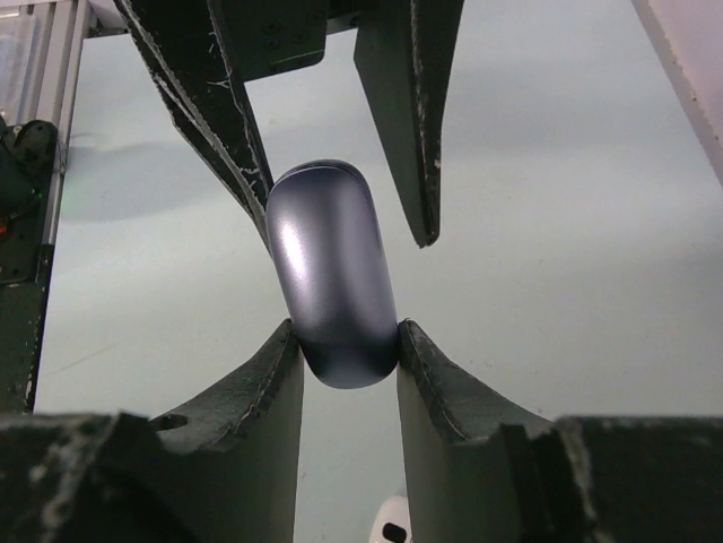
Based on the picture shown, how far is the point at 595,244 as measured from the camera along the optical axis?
487 millimetres

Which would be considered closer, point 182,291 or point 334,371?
point 334,371

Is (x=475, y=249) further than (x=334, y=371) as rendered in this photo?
Yes

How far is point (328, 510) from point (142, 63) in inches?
21.78

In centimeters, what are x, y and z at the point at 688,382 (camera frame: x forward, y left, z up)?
(43.3, -29.1, -9.9)

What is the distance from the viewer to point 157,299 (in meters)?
0.474

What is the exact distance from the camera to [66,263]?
1.615 feet

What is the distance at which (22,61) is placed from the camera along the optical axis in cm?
60.3

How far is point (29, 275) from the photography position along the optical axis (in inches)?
18.81

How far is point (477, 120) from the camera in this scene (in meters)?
0.550

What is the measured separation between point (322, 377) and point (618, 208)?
0.475 m

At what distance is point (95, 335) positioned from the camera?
46.1cm

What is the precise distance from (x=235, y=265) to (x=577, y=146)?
389mm

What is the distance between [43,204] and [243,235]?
22.2 cm

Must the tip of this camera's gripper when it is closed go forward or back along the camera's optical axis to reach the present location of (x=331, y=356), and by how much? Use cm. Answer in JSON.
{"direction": "back", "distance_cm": 2.8}

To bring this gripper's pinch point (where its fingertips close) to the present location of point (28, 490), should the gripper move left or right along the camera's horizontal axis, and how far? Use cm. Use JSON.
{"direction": "left", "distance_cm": 1.9}

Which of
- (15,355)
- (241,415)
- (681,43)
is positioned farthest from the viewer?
(681,43)

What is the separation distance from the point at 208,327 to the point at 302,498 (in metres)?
0.177

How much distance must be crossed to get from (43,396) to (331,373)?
0.434 meters

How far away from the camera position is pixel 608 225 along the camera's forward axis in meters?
0.495

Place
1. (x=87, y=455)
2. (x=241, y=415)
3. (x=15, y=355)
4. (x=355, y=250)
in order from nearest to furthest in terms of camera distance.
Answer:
(x=87, y=455)
(x=241, y=415)
(x=355, y=250)
(x=15, y=355)

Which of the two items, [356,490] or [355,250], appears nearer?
[355,250]

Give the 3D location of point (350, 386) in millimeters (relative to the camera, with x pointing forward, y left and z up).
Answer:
(126, 3, -30)

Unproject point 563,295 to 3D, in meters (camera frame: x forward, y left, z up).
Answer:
(0.467, -0.193, -0.023)

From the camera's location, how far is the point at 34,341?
457 mm

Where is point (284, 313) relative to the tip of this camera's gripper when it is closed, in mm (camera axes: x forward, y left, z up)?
(316, 71, -23)

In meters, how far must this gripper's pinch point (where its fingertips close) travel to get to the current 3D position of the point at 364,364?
0.028
